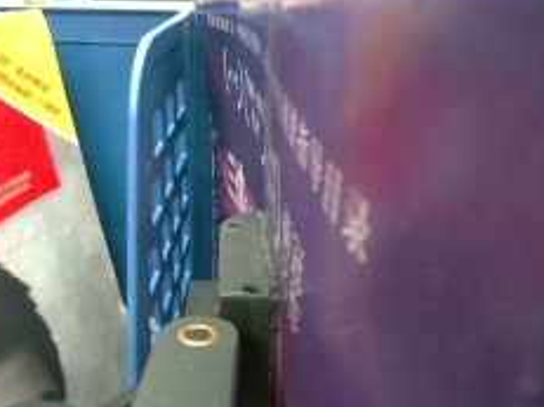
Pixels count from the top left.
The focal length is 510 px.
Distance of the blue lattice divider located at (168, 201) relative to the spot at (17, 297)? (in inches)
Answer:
2.6 inches
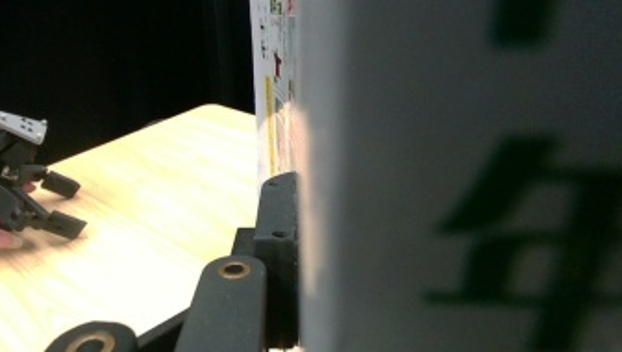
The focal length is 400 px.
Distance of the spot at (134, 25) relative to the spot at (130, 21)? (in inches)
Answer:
0.8 inches
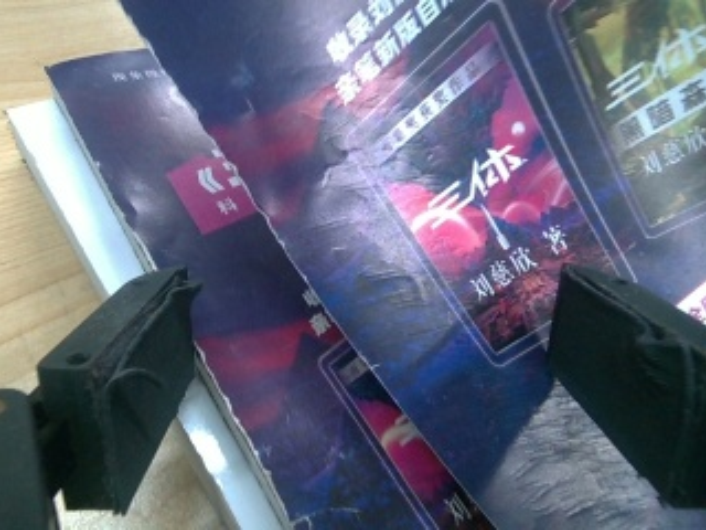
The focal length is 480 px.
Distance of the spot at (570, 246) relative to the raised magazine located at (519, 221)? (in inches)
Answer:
0.5 inches
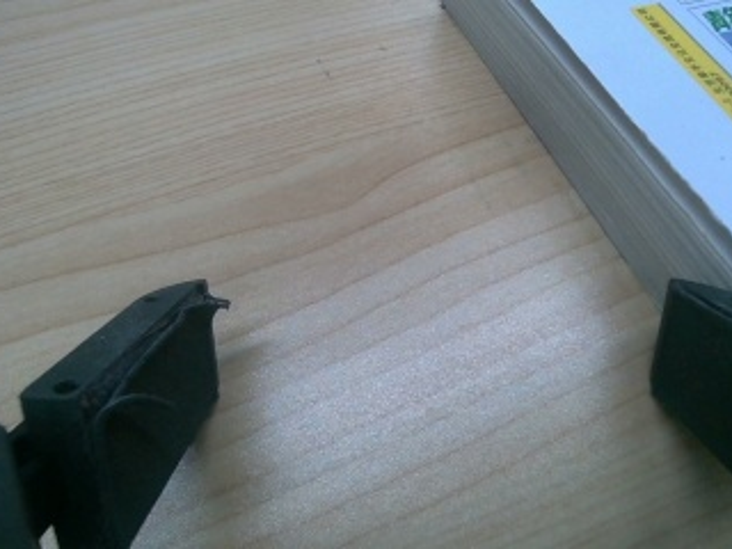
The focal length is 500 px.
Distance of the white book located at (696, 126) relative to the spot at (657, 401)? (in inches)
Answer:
2.2 inches
